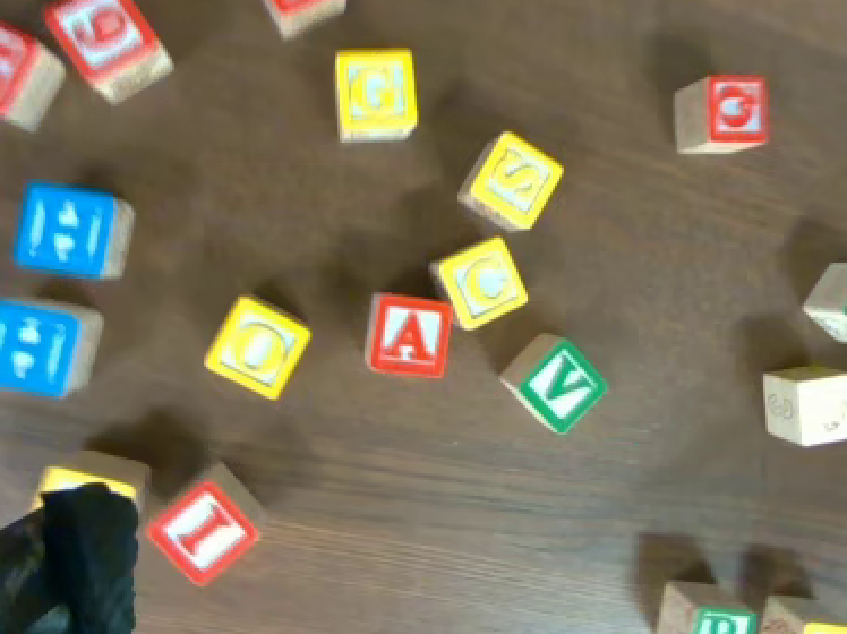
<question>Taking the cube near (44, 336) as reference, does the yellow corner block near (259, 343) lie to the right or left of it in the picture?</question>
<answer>right</answer>
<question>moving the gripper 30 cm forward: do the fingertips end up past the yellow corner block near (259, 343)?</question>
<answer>yes</answer>
